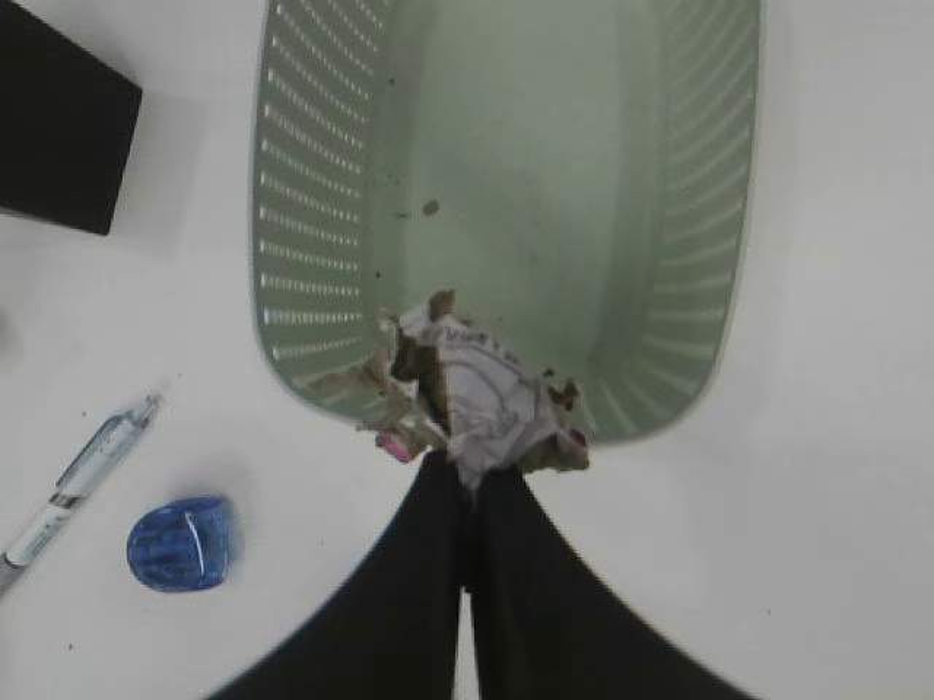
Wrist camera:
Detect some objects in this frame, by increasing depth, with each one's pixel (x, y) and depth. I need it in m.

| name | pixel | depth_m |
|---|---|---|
| black box | [67, 120] | 0.297 |
| blue plastic object | [184, 544] | 0.307 |
| green plastic basket | [578, 174] | 0.310 |
| pen | [111, 444] | 0.322 |

